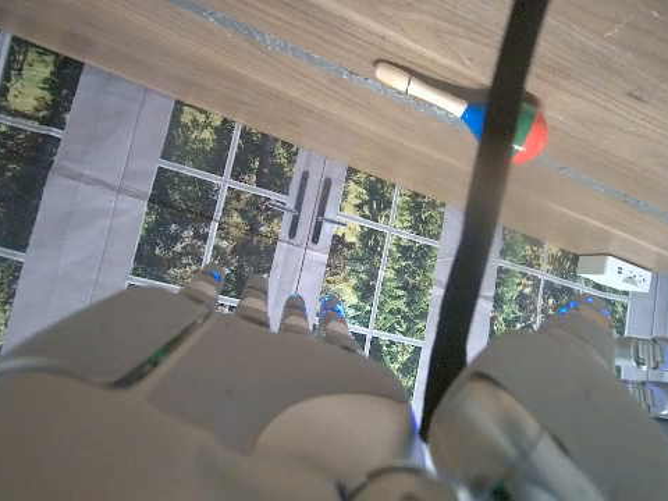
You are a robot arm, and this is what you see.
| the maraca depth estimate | 29 cm. |
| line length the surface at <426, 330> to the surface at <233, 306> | 38 cm. |
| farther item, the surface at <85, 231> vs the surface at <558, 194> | The surface at <85, 231>. |
